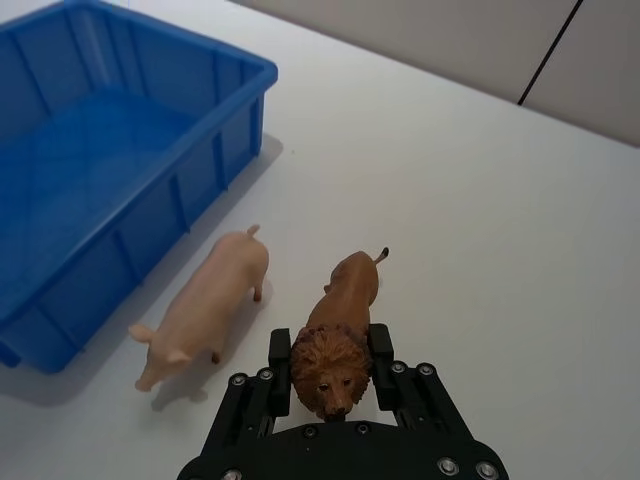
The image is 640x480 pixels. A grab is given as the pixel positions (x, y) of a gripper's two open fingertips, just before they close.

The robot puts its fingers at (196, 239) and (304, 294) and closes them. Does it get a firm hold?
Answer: Yes

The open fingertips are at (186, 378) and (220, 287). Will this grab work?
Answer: No

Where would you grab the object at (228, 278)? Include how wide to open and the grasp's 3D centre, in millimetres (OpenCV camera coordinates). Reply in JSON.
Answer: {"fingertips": [[177, 277], [231, 386]], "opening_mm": 70, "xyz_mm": [-60, 45, 204]}

